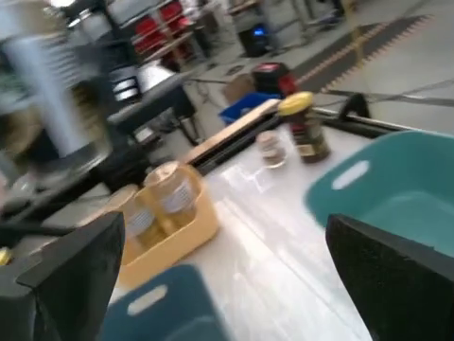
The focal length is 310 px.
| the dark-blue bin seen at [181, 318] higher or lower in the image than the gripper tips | lower |
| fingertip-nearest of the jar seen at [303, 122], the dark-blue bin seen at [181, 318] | the dark-blue bin |
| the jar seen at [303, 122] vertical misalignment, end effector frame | 3.8 cm down |
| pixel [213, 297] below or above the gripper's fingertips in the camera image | below |
